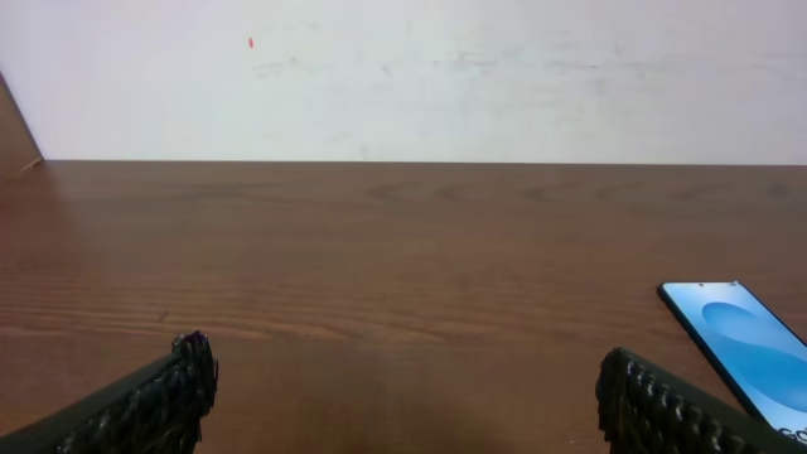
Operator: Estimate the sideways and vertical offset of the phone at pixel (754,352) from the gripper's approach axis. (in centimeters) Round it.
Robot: Right by 26 centimeters, down by 14 centimeters.
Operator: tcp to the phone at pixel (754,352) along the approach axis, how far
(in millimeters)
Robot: Roughly 157 millimeters.
